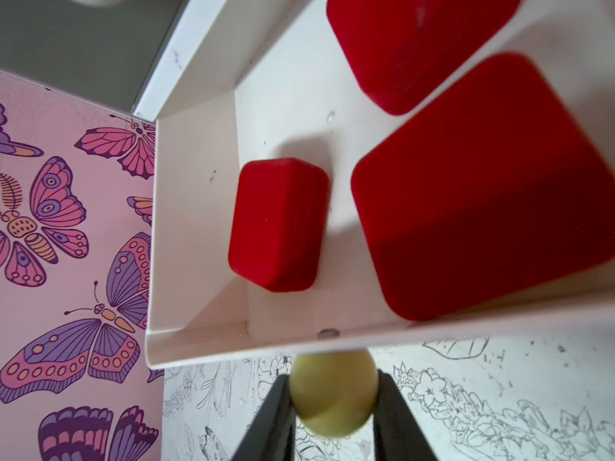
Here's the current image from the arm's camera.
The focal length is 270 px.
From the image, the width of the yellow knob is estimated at 1.0 in.
